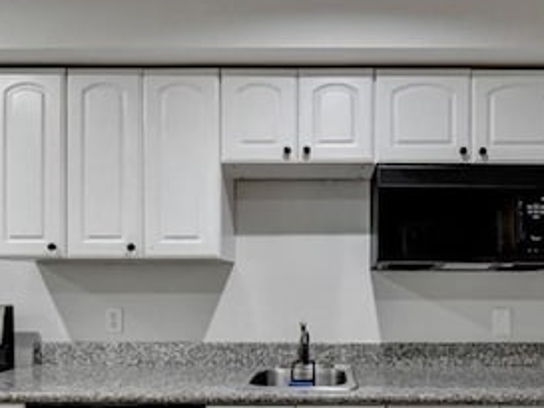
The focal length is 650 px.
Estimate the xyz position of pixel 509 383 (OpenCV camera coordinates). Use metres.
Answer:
(0.88, 0.67, 2.30)

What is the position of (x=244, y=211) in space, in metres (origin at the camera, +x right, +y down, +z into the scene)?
(-0.12, 0.04, 2.91)

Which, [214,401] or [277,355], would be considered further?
[277,355]

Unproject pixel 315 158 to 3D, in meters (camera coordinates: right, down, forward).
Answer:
(0.18, -0.17, 2.56)

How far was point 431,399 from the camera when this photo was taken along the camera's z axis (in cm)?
210

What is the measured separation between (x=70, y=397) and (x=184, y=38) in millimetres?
1356

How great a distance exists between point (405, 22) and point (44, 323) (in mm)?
1997

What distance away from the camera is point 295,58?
257cm

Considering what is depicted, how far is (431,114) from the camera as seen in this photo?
2550 mm

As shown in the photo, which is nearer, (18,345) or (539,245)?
(539,245)

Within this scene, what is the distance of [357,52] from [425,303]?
1123mm

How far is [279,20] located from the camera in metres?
2.49

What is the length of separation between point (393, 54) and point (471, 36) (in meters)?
0.29

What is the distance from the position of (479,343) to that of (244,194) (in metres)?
1.24

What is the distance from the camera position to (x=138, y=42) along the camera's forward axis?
2515 mm

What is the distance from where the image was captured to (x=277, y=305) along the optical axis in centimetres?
286

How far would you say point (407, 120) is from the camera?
255 centimetres

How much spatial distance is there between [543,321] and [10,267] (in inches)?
94.3

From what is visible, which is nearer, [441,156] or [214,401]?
[214,401]

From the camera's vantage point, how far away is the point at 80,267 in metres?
2.94

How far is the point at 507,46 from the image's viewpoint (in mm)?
2422
